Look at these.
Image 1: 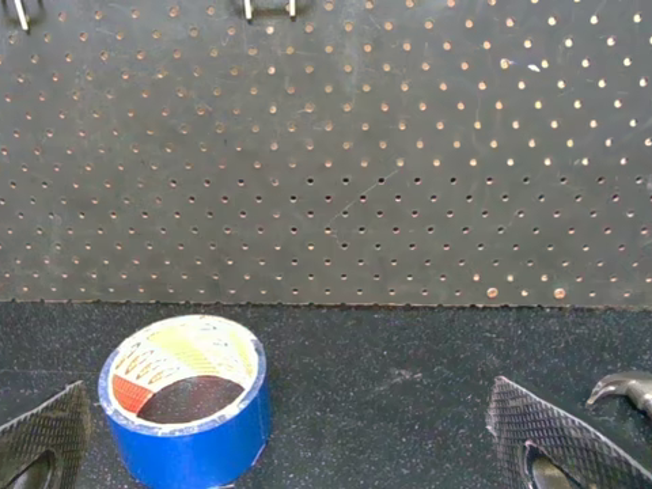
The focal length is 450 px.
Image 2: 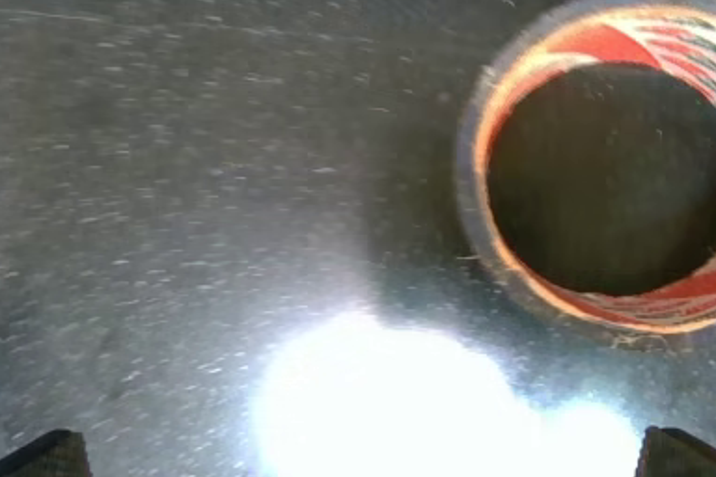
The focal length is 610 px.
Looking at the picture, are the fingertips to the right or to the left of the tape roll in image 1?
right
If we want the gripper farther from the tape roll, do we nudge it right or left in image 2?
left
